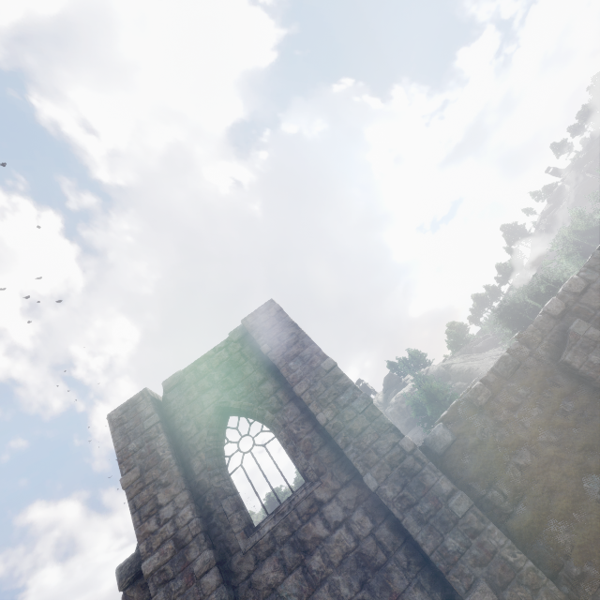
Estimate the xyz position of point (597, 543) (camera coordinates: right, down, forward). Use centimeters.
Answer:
(536, 438, 540)

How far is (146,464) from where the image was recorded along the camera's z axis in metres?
7.57

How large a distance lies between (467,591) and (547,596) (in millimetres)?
1218

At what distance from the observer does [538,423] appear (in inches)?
263

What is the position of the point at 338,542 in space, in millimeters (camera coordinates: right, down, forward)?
(792, 4935, 6109)

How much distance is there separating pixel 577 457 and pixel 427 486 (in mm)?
3172

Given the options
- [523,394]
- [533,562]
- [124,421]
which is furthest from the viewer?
[124,421]

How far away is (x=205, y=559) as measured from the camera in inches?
239

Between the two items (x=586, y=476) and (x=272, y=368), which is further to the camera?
(x=272, y=368)

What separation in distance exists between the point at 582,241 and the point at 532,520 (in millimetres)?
34904

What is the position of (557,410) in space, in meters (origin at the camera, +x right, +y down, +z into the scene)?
(5.79, 2.48, 6.75)

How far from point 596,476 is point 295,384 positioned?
6.48m

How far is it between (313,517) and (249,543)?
1467mm

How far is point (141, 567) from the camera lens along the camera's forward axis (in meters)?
6.47

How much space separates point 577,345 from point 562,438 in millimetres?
2277

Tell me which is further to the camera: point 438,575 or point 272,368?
point 272,368

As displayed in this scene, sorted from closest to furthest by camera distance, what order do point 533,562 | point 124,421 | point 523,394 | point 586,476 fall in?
point 533,562 → point 586,476 → point 523,394 → point 124,421

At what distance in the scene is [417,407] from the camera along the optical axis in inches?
1896

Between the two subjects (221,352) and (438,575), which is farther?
(221,352)

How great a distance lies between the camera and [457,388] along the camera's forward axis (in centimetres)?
6334

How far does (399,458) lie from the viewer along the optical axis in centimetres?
653

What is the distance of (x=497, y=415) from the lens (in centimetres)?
694

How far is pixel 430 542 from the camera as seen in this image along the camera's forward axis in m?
5.60
